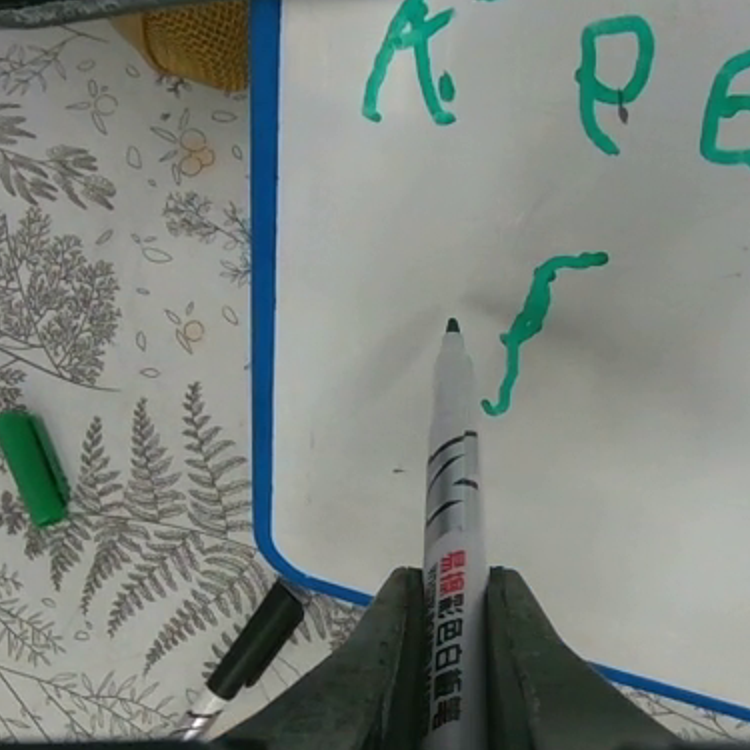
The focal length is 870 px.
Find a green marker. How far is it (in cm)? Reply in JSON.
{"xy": [19, 433], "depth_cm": 29.8}
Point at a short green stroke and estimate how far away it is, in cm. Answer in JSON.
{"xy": [573, 263], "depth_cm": 18.2}
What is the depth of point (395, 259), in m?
0.193
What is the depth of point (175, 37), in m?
0.285
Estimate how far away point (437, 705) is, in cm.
11.1
